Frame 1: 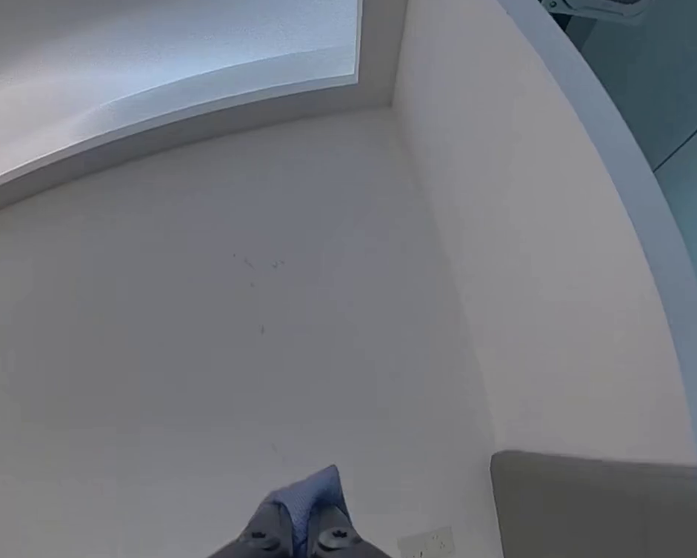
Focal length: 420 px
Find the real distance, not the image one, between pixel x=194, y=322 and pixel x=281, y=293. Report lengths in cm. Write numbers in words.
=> Thirty-one centimetres
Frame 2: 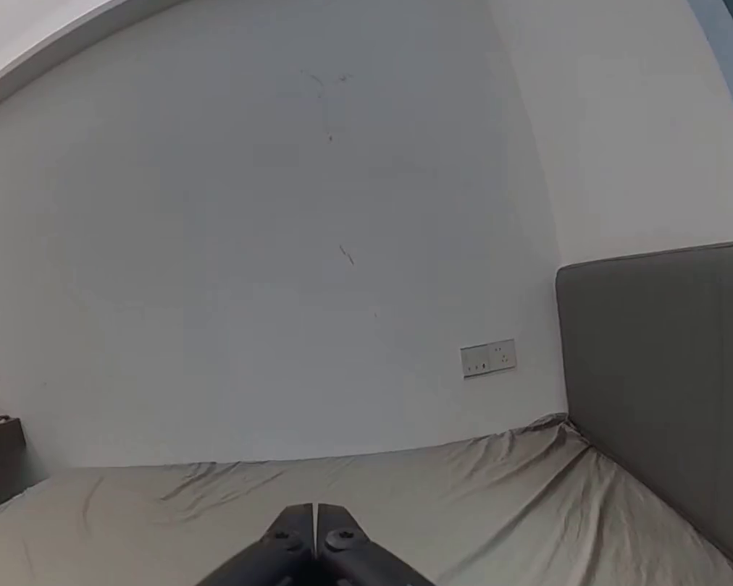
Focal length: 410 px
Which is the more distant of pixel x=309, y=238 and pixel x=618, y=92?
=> Pixel x=309, y=238
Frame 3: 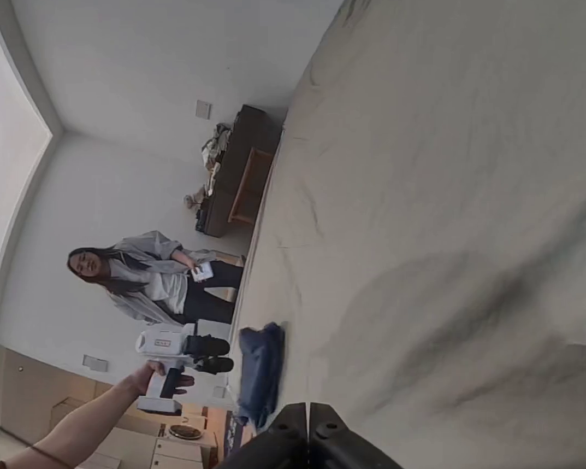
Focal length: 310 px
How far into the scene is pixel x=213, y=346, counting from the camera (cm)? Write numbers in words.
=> Fifty-nine centimetres
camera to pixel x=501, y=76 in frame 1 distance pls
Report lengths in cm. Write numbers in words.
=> Eighty-four centimetres
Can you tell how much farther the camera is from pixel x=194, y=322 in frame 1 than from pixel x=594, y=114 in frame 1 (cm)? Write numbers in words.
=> Sixty-eight centimetres
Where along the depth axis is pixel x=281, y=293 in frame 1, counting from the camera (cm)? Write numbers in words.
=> One hundred thirty-eight centimetres
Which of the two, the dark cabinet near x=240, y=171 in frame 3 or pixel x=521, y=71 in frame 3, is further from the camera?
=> The dark cabinet near x=240, y=171 in frame 3
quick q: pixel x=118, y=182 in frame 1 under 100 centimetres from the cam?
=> No
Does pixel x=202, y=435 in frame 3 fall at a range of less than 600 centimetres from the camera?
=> Yes
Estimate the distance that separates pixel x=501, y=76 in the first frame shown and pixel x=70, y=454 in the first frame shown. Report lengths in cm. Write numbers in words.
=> One hundred sixty-nine centimetres
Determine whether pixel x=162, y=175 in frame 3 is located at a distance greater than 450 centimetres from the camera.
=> No
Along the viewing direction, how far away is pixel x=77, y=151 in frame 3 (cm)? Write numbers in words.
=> Two hundred thirty-three centimetres
